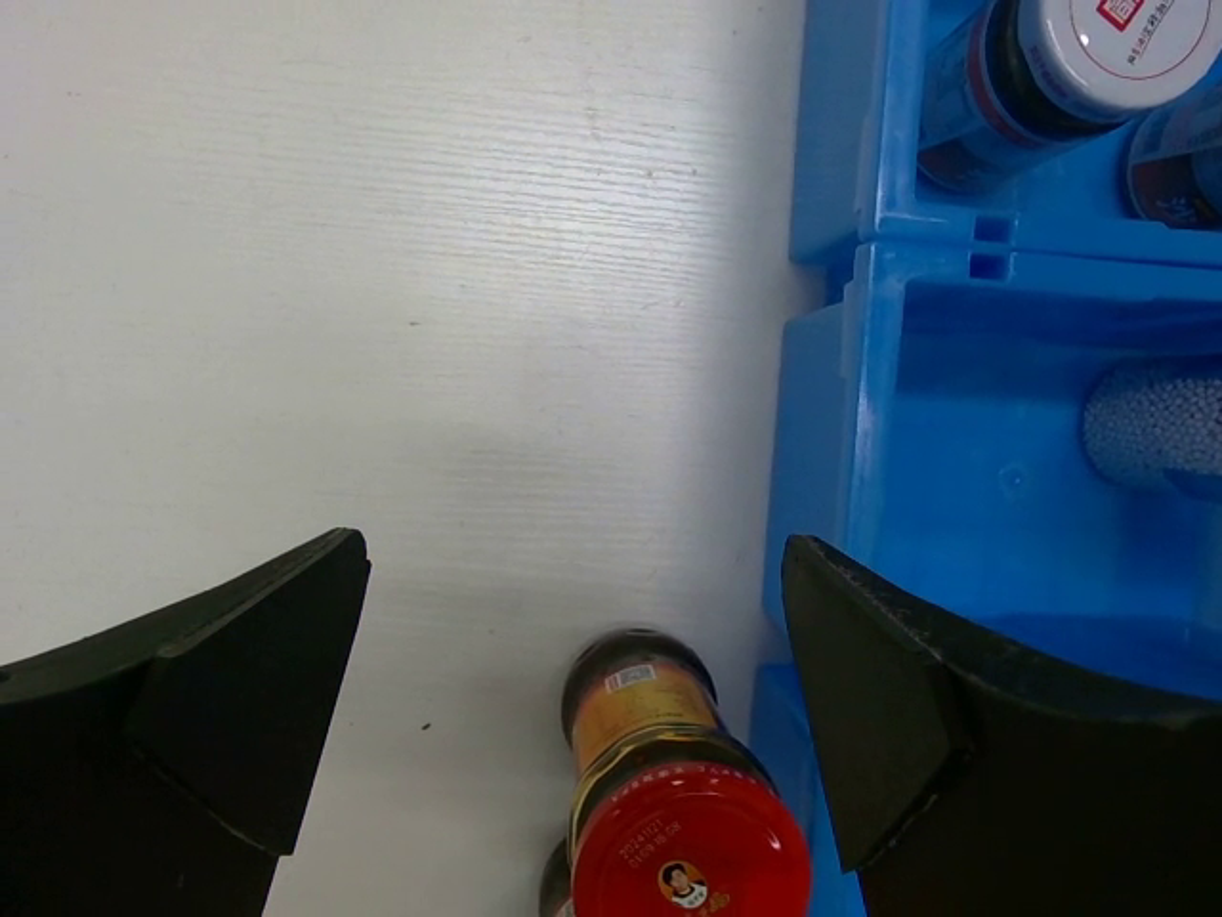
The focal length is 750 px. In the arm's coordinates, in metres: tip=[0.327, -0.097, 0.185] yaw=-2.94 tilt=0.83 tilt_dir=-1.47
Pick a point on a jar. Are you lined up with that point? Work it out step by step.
Jar: at (1033, 77)
Where the gripper would land, going straight down: (542, 482)
Gap right in the picture ≈ 0.150 m
Gap up in the picture ≈ 0.134 m
Picture right, in the arm's axes = (cos(yaw), sin(yaw)) = (cos(-2.94), sin(-2.94)) = (-0.980, -0.200)
Picture up, in the arm's axes = (-sin(yaw), cos(yaw)) = (0.200, -0.980)
Move = gap right · picture right + gap up · picture up = 0.150 · (-0.980, -0.200) + 0.134 · (0.200, -0.980) = (-0.120, -0.161) m
Goal = tip + move = (0.327, -0.097) + (-0.120, -0.161) = (0.207, -0.258) m
Distance to move = √((-0.120)² + (-0.161)²) = 0.201 m
Lined up (within 0.02 m)? 0.201 ≥ 0.02, so no
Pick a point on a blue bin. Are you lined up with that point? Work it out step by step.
Blue bin: at (860, 191)
Where the gripper would land, going straight down: (542, 482)
Gap right in the picture ≈ 0.089 m
Gap up in the picture ≈ 0.093 m
Picture right, in the arm's axes = (cos(yaw), sin(yaw)) = (cos(-2.94), sin(-2.94)) = (-0.980, -0.200)
Picture up, in the arm's axes = (-sin(yaw), cos(yaw)) = (0.200, -0.980)
Move = gap right · picture right + gap up · picture up = 0.089 · (-0.980, -0.200) + 0.093 · (0.200, -0.980) = (-0.069, -0.109) m
Goal = tip + move = (0.327, -0.097) + (-0.069, -0.109) = (0.258, -0.206) m
Distance to move = √((-0.069)² + (-0.109)²) = 0.129 m
Lined up (within 0.02 m)? 0.129 ≥ 0.02, so no
